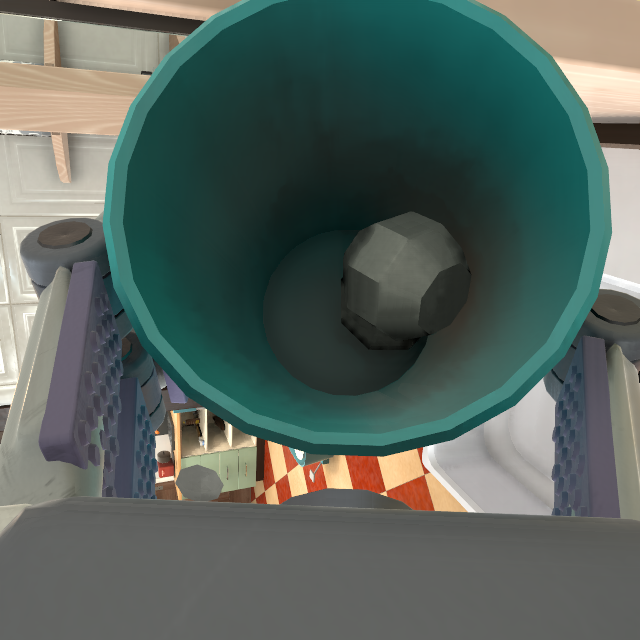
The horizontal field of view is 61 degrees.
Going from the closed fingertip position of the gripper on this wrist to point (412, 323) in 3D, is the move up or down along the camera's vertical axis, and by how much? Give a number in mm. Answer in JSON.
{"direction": "down", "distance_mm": 18}

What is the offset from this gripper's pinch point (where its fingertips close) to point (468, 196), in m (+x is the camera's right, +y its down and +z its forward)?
(0.026, -0.010, -0.011)

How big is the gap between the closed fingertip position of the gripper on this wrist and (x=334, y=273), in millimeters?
44

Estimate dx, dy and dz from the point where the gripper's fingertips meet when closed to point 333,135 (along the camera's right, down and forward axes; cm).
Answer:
(-0.4, -2.5, -0.8)

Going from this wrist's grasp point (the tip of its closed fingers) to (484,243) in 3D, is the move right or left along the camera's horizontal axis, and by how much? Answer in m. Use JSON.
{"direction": "right", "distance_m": 0.030}

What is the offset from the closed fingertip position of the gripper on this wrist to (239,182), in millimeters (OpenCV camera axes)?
(-25, -14, -10)

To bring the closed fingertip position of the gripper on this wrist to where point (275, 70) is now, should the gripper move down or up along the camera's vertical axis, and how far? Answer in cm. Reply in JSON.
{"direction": "up", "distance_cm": 2.8}

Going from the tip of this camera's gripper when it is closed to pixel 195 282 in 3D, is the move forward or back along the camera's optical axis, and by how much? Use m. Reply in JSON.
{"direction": "back", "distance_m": 0.022}

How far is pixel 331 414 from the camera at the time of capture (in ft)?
0.332

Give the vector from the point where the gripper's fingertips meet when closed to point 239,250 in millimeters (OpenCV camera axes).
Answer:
(-28, -1, 8)

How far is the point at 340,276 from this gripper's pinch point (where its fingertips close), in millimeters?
43

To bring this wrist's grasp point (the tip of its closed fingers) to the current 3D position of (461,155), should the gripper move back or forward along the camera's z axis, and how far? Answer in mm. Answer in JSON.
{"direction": "back", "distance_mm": 19}

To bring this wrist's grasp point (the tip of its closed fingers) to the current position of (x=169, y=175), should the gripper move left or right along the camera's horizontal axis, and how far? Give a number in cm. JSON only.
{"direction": "left", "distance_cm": 3.3}

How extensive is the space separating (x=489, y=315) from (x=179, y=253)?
63mm

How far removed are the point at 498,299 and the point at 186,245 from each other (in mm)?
63

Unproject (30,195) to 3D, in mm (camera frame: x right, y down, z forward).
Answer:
(-656, -282, 1230)

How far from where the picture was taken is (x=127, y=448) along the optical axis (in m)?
0.090

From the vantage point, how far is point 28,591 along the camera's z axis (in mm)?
21

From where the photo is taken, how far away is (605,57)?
0.220m

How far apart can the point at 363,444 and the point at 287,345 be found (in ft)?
0.331
